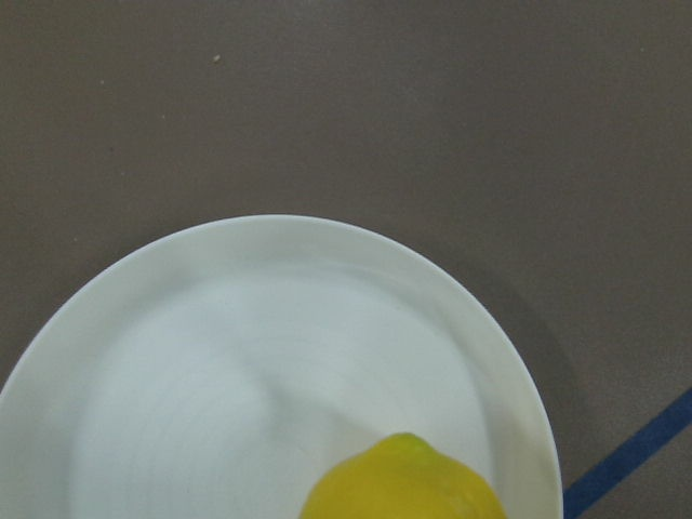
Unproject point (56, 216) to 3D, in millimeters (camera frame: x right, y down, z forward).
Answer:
(-109, -17, 189)

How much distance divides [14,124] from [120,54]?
1.93 inches

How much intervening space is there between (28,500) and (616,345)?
0.213 meters

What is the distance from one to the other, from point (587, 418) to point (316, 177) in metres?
0.136

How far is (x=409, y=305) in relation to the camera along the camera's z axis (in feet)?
0.599

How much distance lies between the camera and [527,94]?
20.7cm

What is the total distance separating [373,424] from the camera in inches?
7.00

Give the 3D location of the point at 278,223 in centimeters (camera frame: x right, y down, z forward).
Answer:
(-2.4, -1.4, 17.7)

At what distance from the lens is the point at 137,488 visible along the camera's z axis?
0.557 ft

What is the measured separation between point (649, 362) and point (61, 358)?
8.32 inches

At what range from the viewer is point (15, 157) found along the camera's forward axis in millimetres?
192

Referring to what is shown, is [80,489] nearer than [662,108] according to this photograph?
Yes

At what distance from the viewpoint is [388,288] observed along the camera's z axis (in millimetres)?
183

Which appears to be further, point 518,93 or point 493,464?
point 518,93

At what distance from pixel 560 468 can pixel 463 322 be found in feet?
0.213

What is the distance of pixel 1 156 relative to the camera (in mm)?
192

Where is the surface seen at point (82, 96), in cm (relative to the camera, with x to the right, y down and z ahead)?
(-10.4, -6.5, 19.8)

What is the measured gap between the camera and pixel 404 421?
0.584 feet

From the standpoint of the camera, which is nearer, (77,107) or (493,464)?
(493,464)

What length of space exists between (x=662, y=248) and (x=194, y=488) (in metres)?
0.197

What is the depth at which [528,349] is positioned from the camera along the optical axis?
189 mm
